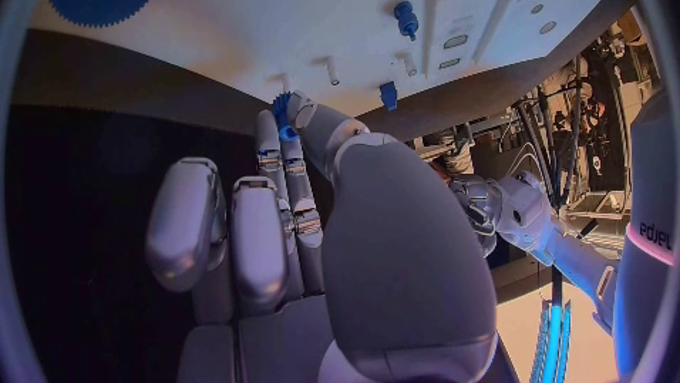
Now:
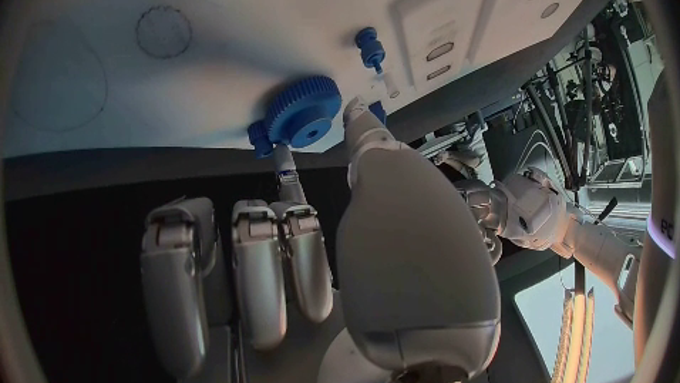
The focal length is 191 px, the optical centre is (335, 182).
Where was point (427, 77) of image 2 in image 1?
[439, 66]
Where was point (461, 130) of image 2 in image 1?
[449, 143]
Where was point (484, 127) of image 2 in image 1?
[471, 142]
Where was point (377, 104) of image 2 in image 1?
[390, 85]
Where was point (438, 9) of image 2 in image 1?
[463, 1]
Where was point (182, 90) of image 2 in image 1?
[235, 3]
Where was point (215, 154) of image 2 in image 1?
[230, 102]
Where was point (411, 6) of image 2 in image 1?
out of view
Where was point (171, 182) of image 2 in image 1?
[176, 127]
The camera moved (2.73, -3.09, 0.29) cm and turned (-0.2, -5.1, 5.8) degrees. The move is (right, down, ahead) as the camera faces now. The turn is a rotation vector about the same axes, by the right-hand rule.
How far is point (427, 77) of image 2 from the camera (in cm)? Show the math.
In image 1: (439, 66)
Lens distortion: too large to triangulate
Estimated depth ≈ 15.8 cm
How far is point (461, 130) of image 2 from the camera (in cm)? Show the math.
In image 1: (449, 143)
Lens distortion: too large to triangulate
Estimated depth ≈ 136.3 cm
